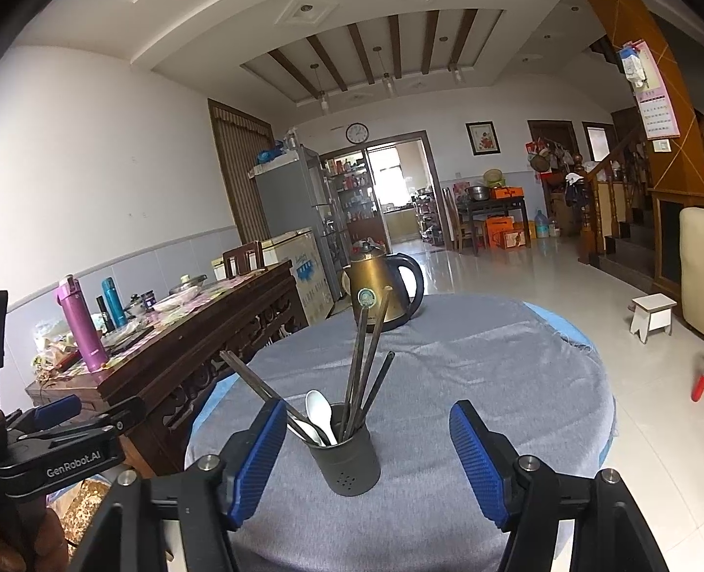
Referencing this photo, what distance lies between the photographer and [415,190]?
4.986m

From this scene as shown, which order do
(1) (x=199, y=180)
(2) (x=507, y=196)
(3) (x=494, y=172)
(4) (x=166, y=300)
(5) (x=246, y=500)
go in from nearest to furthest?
(5) (x=246, y=500) → (4) (x=166, y=300) → (1) (x=199, y=180) → (2) (x=507, y=196) → (3) (x=494, y=172)

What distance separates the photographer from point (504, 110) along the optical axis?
3.972m

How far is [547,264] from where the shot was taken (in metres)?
2.886

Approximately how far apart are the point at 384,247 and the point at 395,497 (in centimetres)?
473.4

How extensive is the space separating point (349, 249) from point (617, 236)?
11.736 feet

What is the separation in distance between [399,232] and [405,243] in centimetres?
23.2

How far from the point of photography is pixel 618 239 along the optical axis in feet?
7.231

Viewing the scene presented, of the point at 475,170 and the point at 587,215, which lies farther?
the point at 475,170

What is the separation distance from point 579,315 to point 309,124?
4764mm

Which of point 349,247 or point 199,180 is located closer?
point 199,180

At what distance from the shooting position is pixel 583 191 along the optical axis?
234.0 cm

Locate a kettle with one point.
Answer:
(385, 291)

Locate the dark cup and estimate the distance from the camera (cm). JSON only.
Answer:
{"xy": [344, 460], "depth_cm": 29.9}

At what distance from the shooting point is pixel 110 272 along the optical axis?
4.270 ft

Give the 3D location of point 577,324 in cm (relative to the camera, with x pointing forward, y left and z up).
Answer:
(156.6, -148.1, -21.0)

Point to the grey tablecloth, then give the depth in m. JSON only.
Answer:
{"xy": [483, 369], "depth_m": 0.510}

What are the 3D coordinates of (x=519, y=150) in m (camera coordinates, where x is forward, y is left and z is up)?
(4.128, -2.734, 2.380)

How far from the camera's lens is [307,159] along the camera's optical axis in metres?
3.177

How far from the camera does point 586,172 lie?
231.1 centimetres
